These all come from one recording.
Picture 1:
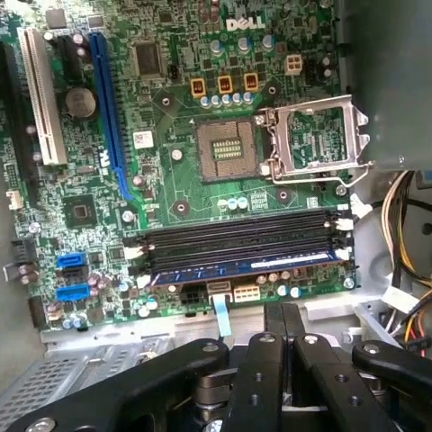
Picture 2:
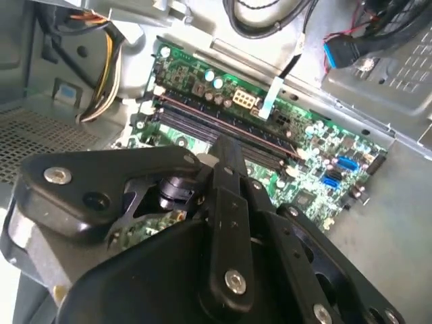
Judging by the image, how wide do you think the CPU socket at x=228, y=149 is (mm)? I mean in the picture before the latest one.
40 mm
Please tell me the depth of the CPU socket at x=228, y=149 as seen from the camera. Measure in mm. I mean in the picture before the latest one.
253 mm
